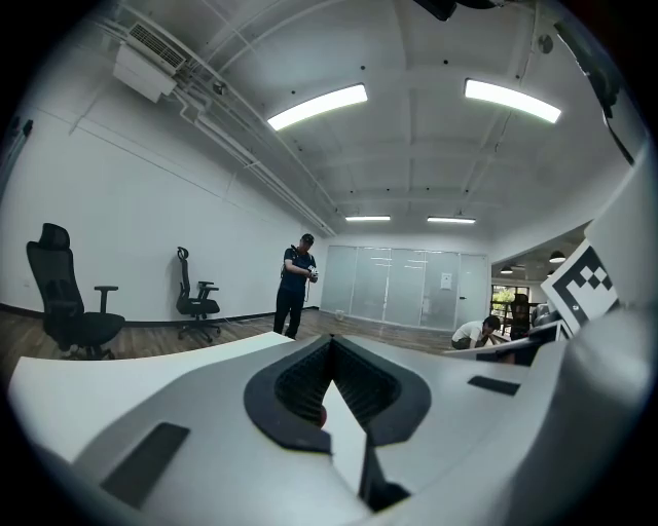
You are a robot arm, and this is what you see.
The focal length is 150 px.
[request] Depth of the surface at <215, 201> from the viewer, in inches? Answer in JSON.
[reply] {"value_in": 80.4}
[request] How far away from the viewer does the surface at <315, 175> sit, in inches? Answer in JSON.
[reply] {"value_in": 143.2}
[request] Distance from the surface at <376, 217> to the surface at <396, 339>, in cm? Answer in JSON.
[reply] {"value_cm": 283.0}
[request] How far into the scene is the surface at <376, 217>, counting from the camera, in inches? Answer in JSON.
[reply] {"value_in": 143.9}
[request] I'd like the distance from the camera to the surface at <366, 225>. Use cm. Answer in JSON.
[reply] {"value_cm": 498.8}
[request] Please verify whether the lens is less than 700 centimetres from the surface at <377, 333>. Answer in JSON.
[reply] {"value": true}
